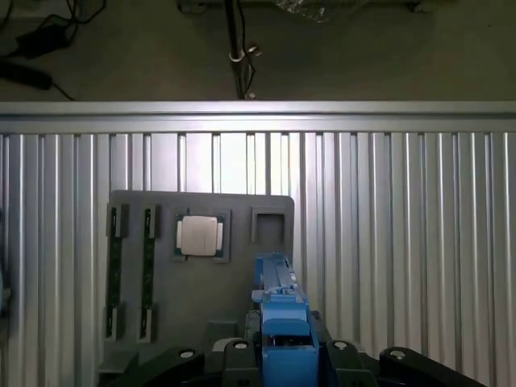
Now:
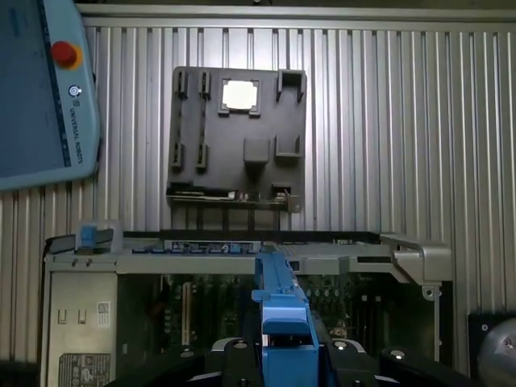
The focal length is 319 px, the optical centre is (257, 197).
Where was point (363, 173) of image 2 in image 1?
[370, 332]
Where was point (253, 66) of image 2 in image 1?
[220, 184]
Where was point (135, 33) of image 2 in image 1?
[58, 141]
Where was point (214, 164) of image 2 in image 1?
[166, 328]
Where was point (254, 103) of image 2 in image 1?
[219, 247]
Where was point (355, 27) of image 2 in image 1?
[361, 127]
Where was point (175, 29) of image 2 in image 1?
[112, 135]
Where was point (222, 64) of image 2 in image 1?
[178, 184]
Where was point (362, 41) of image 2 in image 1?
[371, 146]
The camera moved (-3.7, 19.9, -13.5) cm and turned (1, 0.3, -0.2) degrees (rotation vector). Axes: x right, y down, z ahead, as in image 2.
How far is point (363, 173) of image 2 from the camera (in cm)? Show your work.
Same point in image 1: (370, 332)
Lens distortion: small
Corrected for the turn = (370, 332) rotated by (-1, -0.3, 0.2) degrees = (368, 339)
Parallax in y = 339 - 173 = 166 px
Pixels from centre = 339 - 197 = 142 px
Depth = (focal length * move down - pixels from centre * move ahead) / parallax = (319 * 19.9 - 142 * (-13.5)) / 166 = (6348.1 - (-1917)) / 166 = 8265.1 / 166 = 49.8 cm
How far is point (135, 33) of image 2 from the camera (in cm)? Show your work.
Same point in image 1: (58, 141)
Lens distortion: small
Corrected for the turn = (58, 141) rotated by (-1, -0.3, 0.2) degrees = (56, 146)
Parallax in y = 146 - 33 = 113 px
Pixels from centre = 146 - 197 = -51 px
Depth = (focal length * move down - pixels from centre * move ahead) / parallax = (319 * 19.9 - (-51) * (-13.5)) / 113 = (6348.1 - 688.5) / 113 = 5659.6 / 113 = 50.1 cm
